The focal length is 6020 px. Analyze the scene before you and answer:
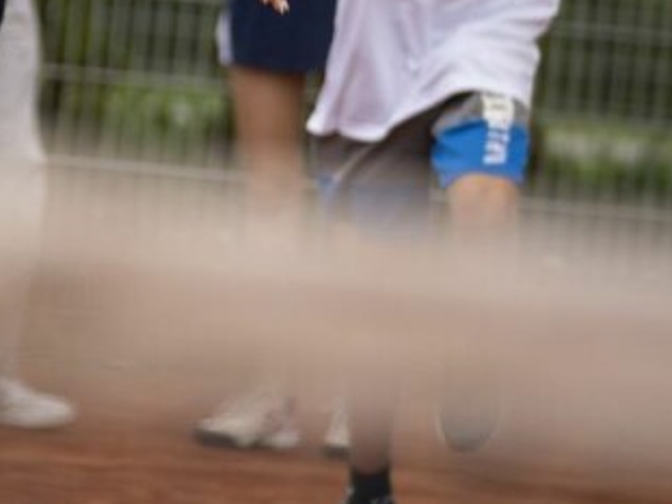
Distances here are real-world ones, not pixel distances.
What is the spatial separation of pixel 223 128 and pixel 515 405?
1213cm

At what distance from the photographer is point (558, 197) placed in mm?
17547

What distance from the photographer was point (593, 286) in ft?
16.0

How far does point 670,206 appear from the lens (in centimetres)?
1753

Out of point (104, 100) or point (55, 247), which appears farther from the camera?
point (104, 100)

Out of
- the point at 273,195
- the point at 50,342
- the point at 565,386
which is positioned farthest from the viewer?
the point at 273,195

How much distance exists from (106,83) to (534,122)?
1.24 m

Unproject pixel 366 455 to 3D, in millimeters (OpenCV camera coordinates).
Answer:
(55, 368, 10930)

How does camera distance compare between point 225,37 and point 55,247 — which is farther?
point 225,37

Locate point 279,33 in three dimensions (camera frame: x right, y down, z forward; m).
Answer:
(-0.14, -0.54, 14.99)

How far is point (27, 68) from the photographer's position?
15.5 m

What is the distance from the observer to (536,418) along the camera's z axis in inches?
209

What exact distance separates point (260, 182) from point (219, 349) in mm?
10241

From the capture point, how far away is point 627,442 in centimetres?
519

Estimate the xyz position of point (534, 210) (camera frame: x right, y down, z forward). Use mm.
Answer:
(574, -119, 17451)

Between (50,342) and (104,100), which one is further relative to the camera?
(104,100)

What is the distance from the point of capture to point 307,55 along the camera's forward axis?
15.0 meters

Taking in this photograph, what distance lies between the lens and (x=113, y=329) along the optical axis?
5.37 meters

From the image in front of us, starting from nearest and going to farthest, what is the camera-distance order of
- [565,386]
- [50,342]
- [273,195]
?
[565,386], [50,342], [273,195]

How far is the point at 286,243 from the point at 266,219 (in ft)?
3.64

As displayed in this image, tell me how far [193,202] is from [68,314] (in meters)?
11.4

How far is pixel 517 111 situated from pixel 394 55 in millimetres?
457

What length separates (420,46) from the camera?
38.4 feet
